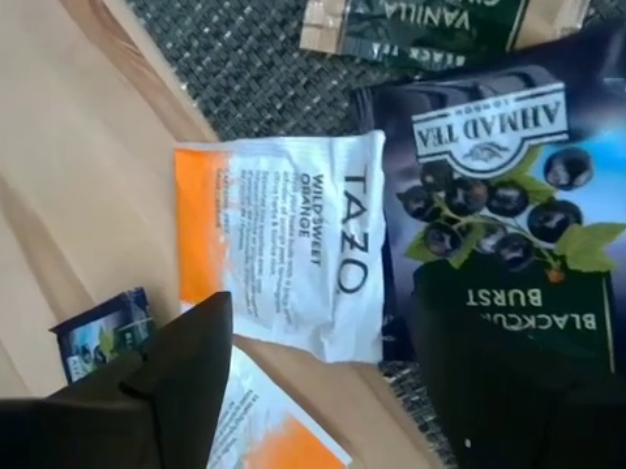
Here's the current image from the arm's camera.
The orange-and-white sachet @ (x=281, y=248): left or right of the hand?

left

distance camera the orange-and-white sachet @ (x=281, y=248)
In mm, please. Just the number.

129

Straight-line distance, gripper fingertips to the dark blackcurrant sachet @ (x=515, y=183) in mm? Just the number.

53

